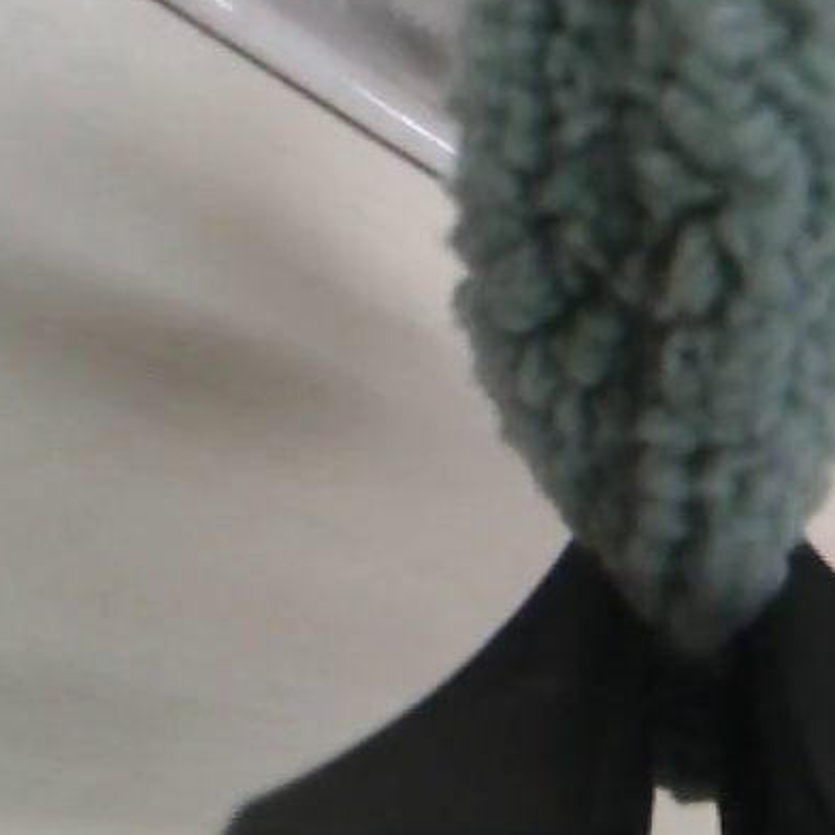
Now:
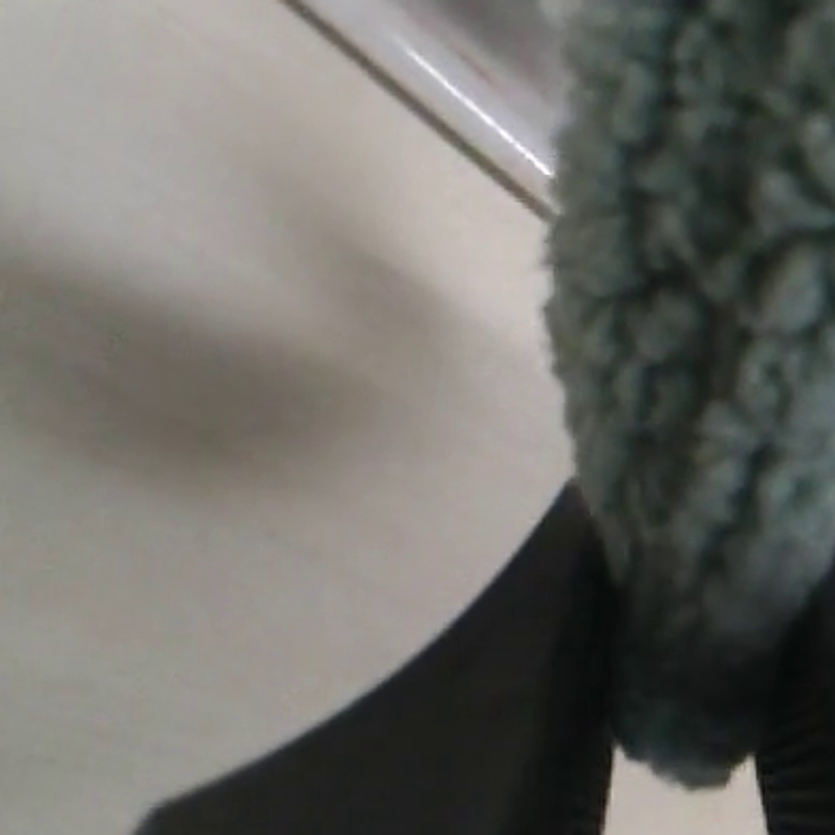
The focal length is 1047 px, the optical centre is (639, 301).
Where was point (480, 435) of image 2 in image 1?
[469, 420]
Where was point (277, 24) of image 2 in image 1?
[241, 81]
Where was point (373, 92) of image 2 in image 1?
[333, 129]
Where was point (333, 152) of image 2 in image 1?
[304, 185]
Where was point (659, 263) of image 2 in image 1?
moved
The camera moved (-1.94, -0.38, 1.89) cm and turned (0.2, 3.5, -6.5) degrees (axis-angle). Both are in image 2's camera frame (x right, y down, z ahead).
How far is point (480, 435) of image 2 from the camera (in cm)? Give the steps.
In image 1: (469, 420)
Lens distortion: small
Without the rotation = (469, 420) rotated by (-0.2, -3.5, 6.5) degrees = (390, 401)
Disparity in x = 390 - 480 = -90 px
Pixels from centre = 390 - 639 = -249 px
Depth = (focal length * move right - pixels from centre * move ahead) / disparity = (1047 * (-1.94) - (-249) * 1.89) / (-90) = (-2031.18 - (-470.61)) / (-90) = -1560.57 / (-90) = 17.3 cm
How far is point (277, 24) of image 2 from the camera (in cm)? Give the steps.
In image 1: (241, 81)
Lens distortion: small
Without the rotation = (241, 81) rotated by (-0.2, -3.5, 6.5) degrees = (195, 31)
Disparity in x = 195 - 277 = -82 px
Pixels from centre = 195 - 639 = -444 px
Depth = (focal length * move right - pixels from centre * move ahead) / disparity = (1047 * (-1.94) - (-444) * 1.89) / (-82) = (-2031.18 - (-839.16)) / (-82) = -1192.02 / (-82) = 14.5 cm
